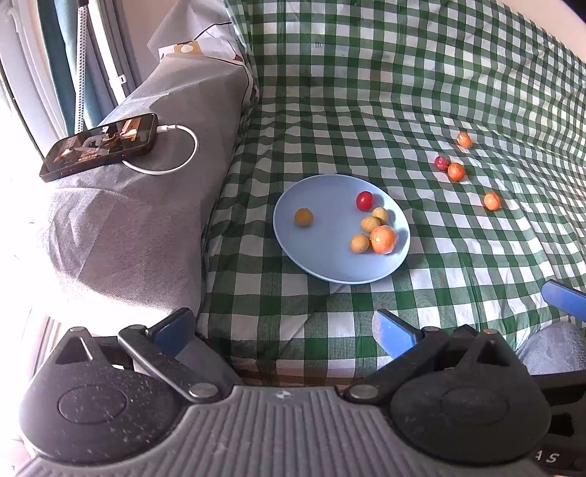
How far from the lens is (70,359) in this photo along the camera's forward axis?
0.221 ft

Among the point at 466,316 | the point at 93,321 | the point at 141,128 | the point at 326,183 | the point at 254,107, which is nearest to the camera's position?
the point at 93,321

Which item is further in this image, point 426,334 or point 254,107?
point 254,107

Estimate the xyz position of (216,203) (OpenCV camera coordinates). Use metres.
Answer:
(-0.105, -0.063, 0.408)

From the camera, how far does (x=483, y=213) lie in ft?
1.37

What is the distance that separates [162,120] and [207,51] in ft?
1.11

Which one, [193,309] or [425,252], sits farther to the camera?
[425,252]

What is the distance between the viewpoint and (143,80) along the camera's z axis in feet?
2.54

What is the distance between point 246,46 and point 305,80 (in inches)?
6.76

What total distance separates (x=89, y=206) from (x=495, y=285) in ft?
1.77

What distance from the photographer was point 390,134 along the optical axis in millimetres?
540

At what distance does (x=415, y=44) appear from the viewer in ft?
1.61

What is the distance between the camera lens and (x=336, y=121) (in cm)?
56.5

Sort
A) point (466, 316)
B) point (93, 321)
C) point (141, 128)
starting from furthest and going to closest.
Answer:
1. point (466, 316)
2. point (141, 128)
3. point (93, 321)

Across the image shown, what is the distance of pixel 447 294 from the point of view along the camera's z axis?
326 millimetres

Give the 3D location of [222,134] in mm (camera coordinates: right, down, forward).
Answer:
(-100, -177, 406)

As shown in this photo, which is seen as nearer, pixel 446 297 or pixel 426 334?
pixel 426 334

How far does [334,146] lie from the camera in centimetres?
51.1

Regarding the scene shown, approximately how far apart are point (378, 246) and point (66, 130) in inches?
38.69

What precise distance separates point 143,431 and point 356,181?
428 mm

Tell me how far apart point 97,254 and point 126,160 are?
11.2 centimetres

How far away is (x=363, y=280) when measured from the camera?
33.2 cm

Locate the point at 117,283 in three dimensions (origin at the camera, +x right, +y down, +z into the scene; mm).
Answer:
(-143, 33, 200)
